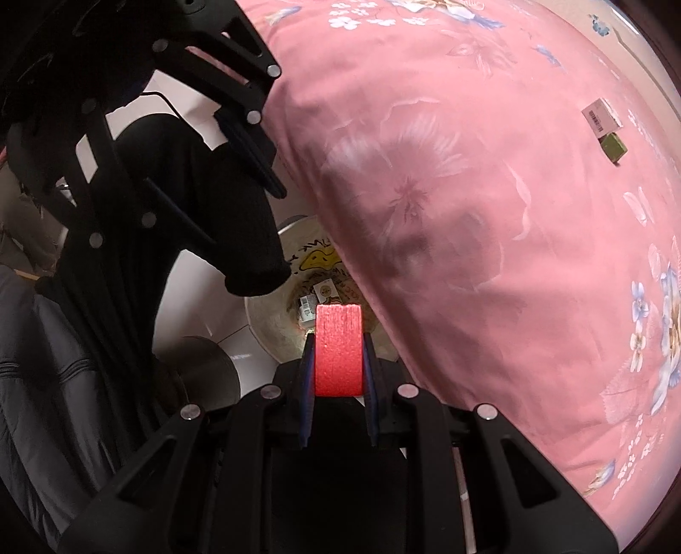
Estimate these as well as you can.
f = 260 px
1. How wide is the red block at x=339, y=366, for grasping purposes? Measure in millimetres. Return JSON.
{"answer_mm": 19}
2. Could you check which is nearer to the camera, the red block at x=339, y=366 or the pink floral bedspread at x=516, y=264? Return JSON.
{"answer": "red block"}
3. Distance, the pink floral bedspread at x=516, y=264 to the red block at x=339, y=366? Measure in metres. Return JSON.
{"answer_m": 0.115}
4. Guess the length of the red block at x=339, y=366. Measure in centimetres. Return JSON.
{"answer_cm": 3.8}
